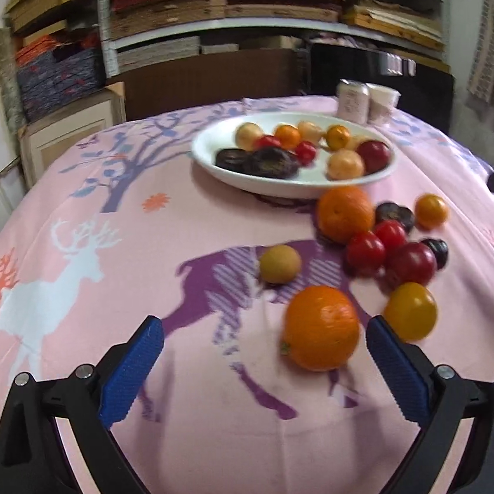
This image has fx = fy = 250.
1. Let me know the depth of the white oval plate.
~20.7 centimetres
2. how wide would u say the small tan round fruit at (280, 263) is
~2.9 centimetres
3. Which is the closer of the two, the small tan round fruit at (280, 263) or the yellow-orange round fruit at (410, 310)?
the yellow-orange round fruit
